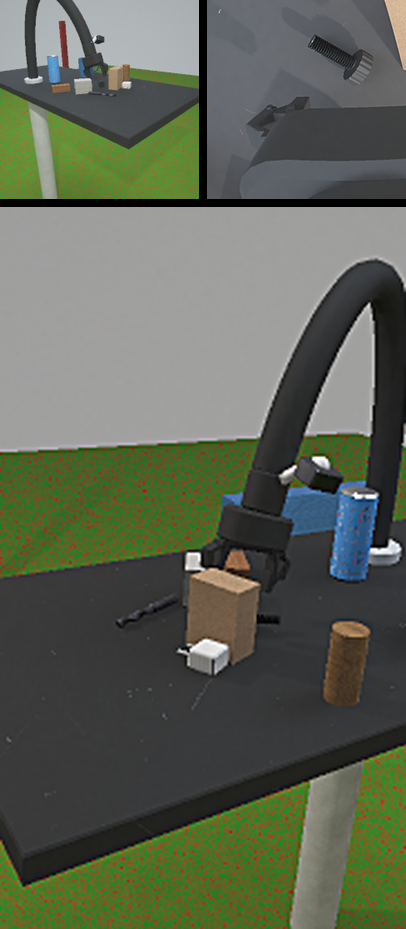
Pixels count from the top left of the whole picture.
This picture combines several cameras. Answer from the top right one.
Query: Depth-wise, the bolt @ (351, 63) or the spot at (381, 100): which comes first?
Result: the bolt @ (351, 63)
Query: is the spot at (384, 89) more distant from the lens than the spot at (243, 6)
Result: yes
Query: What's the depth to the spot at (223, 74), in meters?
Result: 0.19 m
